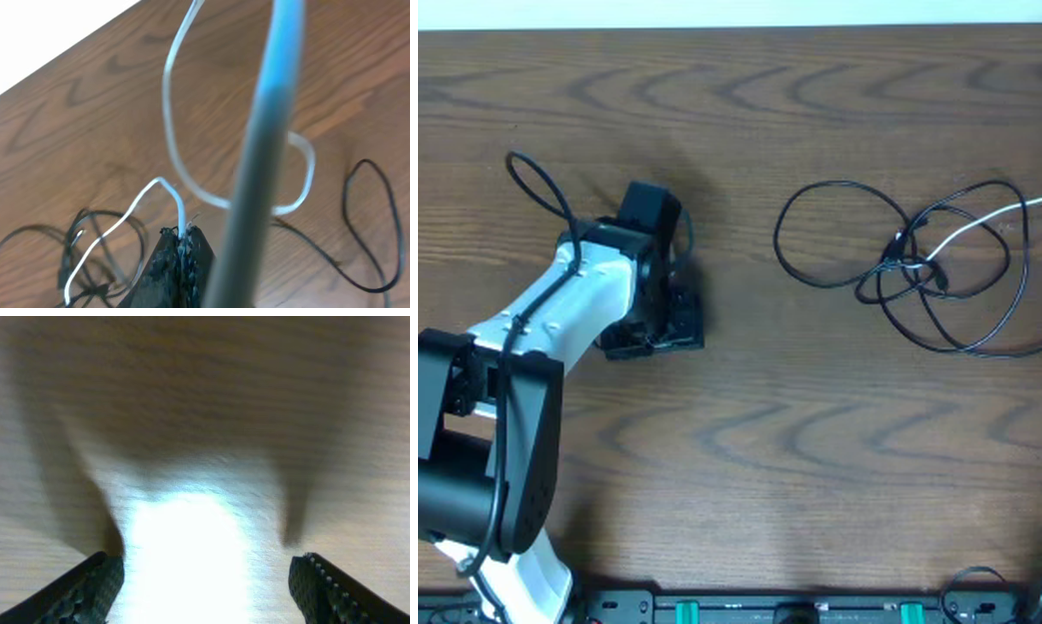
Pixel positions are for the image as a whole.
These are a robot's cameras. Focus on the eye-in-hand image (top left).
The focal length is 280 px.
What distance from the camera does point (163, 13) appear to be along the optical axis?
461 mm

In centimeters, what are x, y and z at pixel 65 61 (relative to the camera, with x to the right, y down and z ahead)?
(-24.8, -16.5, 46.7)

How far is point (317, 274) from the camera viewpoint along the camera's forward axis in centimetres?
38.1

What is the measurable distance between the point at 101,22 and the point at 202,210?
359mm

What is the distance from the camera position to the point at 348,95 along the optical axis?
41.1 centimetres

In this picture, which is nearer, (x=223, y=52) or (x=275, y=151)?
(x=275, y=151)

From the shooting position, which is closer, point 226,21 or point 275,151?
point 275,151

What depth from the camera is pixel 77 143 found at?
44.1 cm

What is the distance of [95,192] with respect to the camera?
42.6 centimetres

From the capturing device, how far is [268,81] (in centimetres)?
42.6

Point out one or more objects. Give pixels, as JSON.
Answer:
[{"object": "black cable knot", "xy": [97, 248]}, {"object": "thick blurred grey cable", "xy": [264, 154]}, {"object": "white cable", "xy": [168, 111]}]

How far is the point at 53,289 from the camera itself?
1.342 feet

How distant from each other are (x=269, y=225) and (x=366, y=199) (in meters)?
0.13

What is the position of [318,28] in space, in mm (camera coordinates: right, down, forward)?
(168, -187, 431)

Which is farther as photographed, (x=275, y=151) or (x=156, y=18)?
(x=156, y=18)

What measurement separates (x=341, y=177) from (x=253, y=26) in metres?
0.26

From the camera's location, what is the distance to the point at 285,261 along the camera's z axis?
38.7 cm

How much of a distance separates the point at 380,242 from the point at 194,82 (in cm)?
33.6
